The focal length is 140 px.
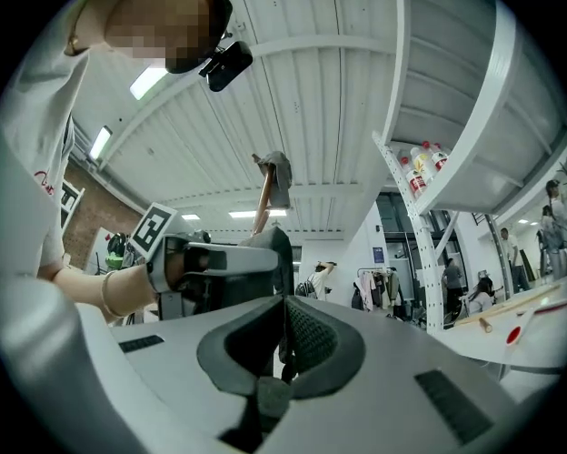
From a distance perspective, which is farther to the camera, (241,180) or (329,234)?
(329,234)

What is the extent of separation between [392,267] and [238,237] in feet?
14.99

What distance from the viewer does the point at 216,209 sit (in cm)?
323.4

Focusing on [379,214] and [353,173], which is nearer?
[353,173]

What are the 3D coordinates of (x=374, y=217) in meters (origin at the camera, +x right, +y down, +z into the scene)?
(2.769, -0.272, 3.718)

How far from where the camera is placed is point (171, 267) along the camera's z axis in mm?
122

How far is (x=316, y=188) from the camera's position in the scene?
227.0cm

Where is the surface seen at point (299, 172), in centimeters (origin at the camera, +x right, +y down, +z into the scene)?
(25.6, -87.7, 210.7)

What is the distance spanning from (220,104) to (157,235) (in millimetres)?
1945

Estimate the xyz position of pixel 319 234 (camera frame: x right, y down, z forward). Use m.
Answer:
(1.037, 0.211, 3.887)

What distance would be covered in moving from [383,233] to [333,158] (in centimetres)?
315.6

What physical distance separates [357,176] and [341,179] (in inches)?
10.82

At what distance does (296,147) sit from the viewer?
1732 mm

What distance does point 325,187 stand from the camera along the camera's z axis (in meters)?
2.24

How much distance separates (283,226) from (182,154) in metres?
2.90

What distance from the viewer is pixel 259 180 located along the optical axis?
2.33 m

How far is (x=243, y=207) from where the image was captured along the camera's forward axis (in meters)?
3.08

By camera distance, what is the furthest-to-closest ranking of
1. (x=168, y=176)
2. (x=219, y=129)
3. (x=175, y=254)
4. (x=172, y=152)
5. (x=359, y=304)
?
(x=359, y=304)
(x=168, y=176)
(x=172, y=152)
(x=219, y=129)
(x=175, y=254)

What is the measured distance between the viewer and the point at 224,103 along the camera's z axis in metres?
1.22

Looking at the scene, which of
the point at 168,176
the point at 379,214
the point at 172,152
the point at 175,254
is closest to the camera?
the point at 175,254

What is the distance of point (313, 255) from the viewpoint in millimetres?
3762

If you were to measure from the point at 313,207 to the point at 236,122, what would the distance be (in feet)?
7.05

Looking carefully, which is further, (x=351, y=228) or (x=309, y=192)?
(x=351, y=228)
